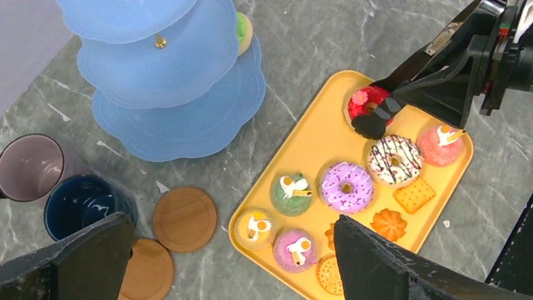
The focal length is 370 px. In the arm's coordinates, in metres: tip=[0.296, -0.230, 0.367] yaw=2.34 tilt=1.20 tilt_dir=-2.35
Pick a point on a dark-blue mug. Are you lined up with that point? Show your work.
Dark-blue mug: pixel (84, 200)
Where the gripper would land if lowered vertically: (261, 274)
Error right in the image ≈ -0.233 m
Error up in the image ≈ 0.092 m
Image right, in the arm's axes = (cos(yaw), sin(yaw)) = (cos(2.34), sin(2.34)) = (-0.696, 0.718)
Image up, in the arm's axes = (-sin(yaw), cos(yaw)) = (-0.718, -0.696)
Move = error right * image right + error up * image up = -0.233 * (-0.696, 0.718) + 0.092 * (-0.718, -0.696) = (0.096, -0.231) m
Goal = tip + move = (0.296, -0.230) + (0.096, -0.231) = (0.392, -0.461) m
Distance to move = sqrt(0.096^2 + (-0.231)^2) = 0.250 m
Lined up (within 0.02 m)? 0.250 >= 0.02, so no
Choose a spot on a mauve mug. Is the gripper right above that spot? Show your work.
Mauve mug: pixel (36, 164)
Where the gripper would land if lowered vertically: (261, 274)
Error right in the image ≈ -0.303 m
Error up in the image ≈ 0.140 m
Image right, in the arm's axes = (cos(yaw), sin(yaw)) = (cos(2.34), sin(2.34)) = (-0.696, 0.718)
Image up, in the arm's axes = (-sin(yaw), cos(yaw)) = (-0.718, -0.696)
Move = error right * image right + error up * image up = -0.303 * (-0.696, 0.718) + 0.140 * (-0.718, -0.696) = (0.110, -0.315) m
Goal = tip + move = (0.296, -0.230) + (0.110, -0.315) = (0.406, -0.545) m
Distance to move = sqrt(0.110^2 + (-0.315)^2) = 0.334 m
Lined up (within 0.02 m)? 0.334 >= 0.02, so no
